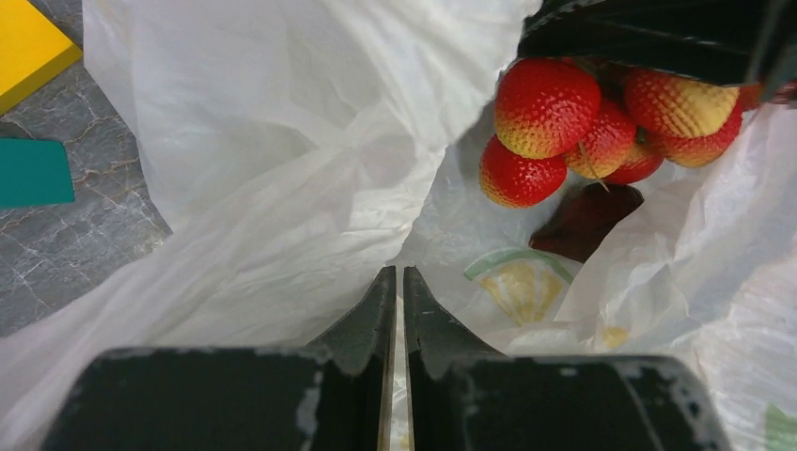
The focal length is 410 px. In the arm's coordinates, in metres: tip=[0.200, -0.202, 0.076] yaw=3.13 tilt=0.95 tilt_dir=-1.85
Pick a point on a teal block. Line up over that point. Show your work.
Teal block: at (34, 164)
Where the gripper would land: (357, 266)
Offset right in the image ~ -0.131 m
Offset up in the image ~ 0.043 m
Image right, in the arm's axes = (cos(yaw), sin(yaw)) = (cos(3.13), sin(3.13)) = (-1.000, 0.012)
Image up, in the arm's axes = (-sin(yaw), cos(yaw)) = (-0.012, -1.000)
Move = offset right * image right + offset up * image up = -0.131 * (-1.000, 0.012) + 0.043 * (-0.012, -1.000) = (0.130, -0.045) m
New position = tip + move = (0.200, -0.202) + (0.130, -0.045) = (0.330, -0.247) m
Distance to move = sqrt(0.130**2 + (-0.045)**2) = 0.138 m
Lined up before the move (within 0.02 m)? 0.138 >= 0.02, so no
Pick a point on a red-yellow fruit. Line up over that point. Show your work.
Red-yellow fruit: at (549, 93)
Where the gripper would land: (357, 266)
Offset right in the image ~ 0.049 m
Offset up in the image ~ 0.068 m
Image right, in the arm's axes = (cos(yaw), sin(yaw)) = (cos(3.13), sin(3.13)) = (-1.000, 0.012)
Image up, in the arm's axes = (-sin(yaw), cos(yaw)) = (-0.012, -1.000)
Move = offset right * image right + offset up * image up = 0.049 * (-1.000, 0.012) + 0.068 * (-0.012, -1.000) = (-0.050, -0.067) m
New position = tip + move = (0.200, -0.202) + (-0.050, -0.067) = (0.150, -0.269) m
Distance to move = sqrt((-0.050)**2 + (-0.067)**2) = 0.084 m
Lined up before the move (within 0.02 m)? 0.084 >= 0.02, so no
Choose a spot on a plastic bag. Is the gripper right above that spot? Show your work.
Plastic bag: at (283, 210)
Where the gripper would land: (357, 266)
Offset right in the image ~ -0.038 m
Offset up in the image ~ 0.028 m
Image right, in the arm's axes = (cos(yaw), sin(yaw)) = (cos(3.13), sin(3.13)) = (-1.000, 0.012)
Image up, in the arm's axes = (-sin(yaw), cos(yaw)) = (-0.012, -1.000)
Move = offset right * image right + offset up * image up = -0.038 * (-1.000, 0.012) + 0.028 * (-0.012, -1.000) = (0.038, -0.028) m
New position = tip + move = (0.200, -0.202) + (0.038, -0.028) = (0.238, -0.230) m
Distance to move = sqrt(0.038**2 + (-0.028)**2) = 0.047 m
Lined up (within 0.02 m)? 0.047 >= 0.02, so no
